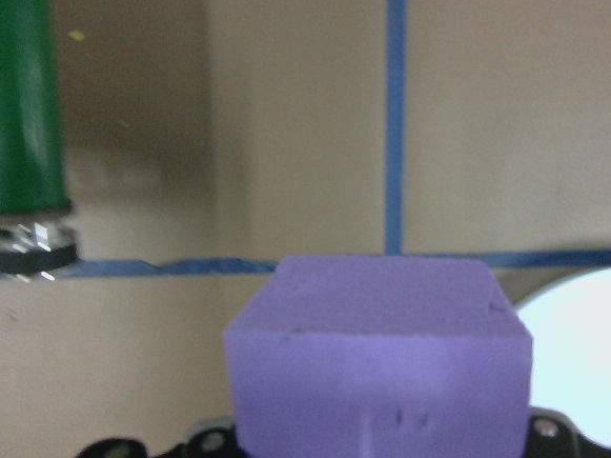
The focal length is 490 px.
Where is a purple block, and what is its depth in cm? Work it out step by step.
Location: (379, 363)
Edge pixels: (226, 356), (531, 356)
Size in the image = 531 - 226 = 305 px
True size ≈ 6.3 cm
Distance from the camera = focal length * true size / size in the image = 490 * 6.3 / 305 = 10.1 cm
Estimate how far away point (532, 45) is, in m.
0.227
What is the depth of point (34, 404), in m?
0.270
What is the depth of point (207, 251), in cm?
24.9
